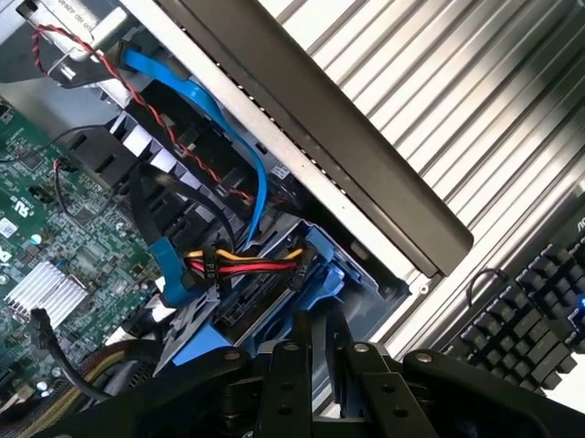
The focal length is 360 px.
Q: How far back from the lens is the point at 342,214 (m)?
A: Its depth is about 0.178m.
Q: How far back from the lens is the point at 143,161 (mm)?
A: Estimated at 233mm.
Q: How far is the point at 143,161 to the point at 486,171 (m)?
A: Roughly 0.338m.
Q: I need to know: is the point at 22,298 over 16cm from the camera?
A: yes
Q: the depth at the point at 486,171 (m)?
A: It's 0.381m away.
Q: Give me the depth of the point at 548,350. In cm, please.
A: The point at 548,350 sits about 37.5cm away.
